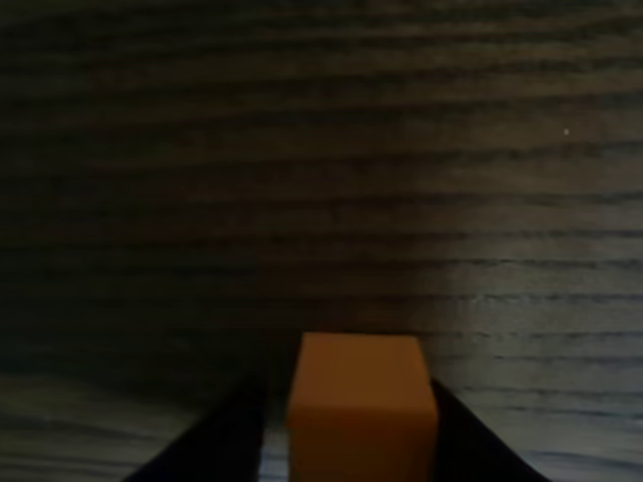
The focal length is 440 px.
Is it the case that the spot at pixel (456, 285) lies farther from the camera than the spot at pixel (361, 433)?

yes

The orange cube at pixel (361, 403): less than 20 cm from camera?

yes

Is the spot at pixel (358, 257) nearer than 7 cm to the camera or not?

no

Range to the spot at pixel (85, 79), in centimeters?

around 9 cm

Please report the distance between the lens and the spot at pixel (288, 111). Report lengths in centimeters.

around 9 cm

